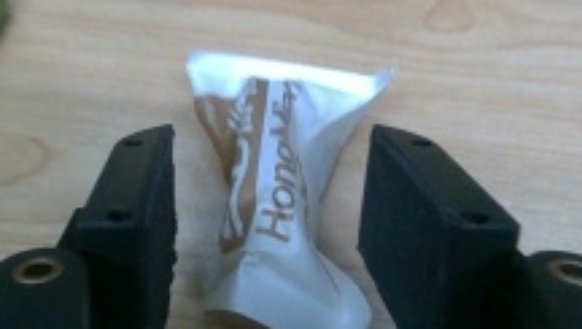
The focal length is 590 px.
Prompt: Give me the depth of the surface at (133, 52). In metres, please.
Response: ~0.146 metres

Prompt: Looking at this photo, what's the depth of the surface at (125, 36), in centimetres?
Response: ~14.9 centimetres

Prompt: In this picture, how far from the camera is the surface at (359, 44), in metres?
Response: ~0.152 metres

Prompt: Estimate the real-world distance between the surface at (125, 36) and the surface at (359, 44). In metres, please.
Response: ~0.061 metres

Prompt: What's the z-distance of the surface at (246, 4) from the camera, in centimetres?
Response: ~15.7 centimetres

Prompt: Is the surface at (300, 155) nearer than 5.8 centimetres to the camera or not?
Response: no

